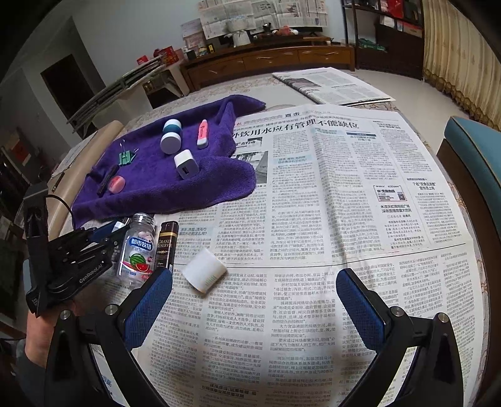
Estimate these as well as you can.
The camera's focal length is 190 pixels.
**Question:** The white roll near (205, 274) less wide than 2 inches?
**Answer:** yes

